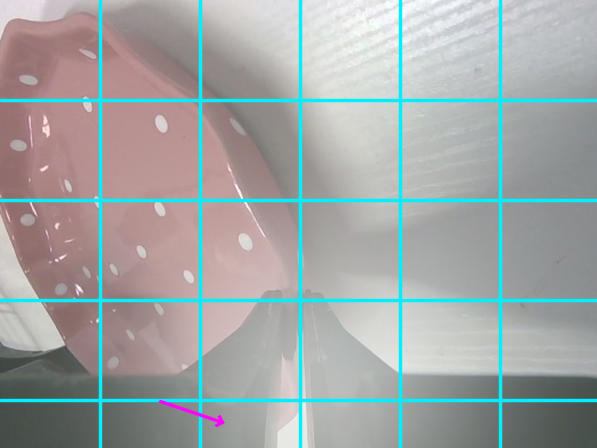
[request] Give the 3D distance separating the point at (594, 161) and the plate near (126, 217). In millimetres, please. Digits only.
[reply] 170
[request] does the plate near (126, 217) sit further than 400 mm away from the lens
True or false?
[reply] False.
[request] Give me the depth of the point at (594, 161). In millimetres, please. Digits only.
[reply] 101
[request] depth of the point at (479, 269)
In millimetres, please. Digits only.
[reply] 129
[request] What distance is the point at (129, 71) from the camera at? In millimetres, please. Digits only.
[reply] 155
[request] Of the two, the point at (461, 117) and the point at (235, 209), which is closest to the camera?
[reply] point at (461, 117)
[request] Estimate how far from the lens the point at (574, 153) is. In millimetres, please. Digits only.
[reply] 103
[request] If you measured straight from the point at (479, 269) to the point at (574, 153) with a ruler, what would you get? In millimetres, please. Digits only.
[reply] 41
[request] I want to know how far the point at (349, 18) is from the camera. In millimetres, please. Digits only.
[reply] 116
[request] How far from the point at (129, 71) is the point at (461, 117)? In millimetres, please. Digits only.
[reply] 111
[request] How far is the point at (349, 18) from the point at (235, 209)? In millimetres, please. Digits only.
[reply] 69
